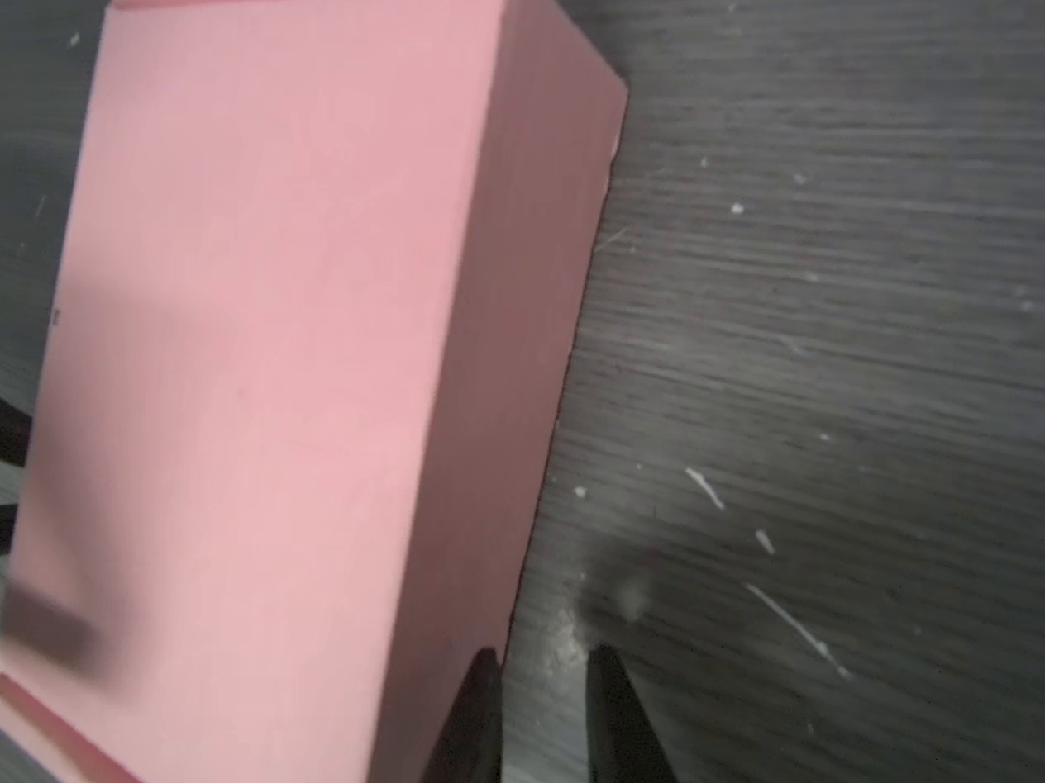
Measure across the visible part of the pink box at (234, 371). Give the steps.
Actual span ~ 11.4 cm
Opposite edges: (49, 338), (552, 428)
Apparent span = sqrt((552 - 49)**2 + (428 - 338)**2) = 511 px
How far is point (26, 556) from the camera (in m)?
0.123
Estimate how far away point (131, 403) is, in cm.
11.3
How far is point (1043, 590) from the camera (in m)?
0.086
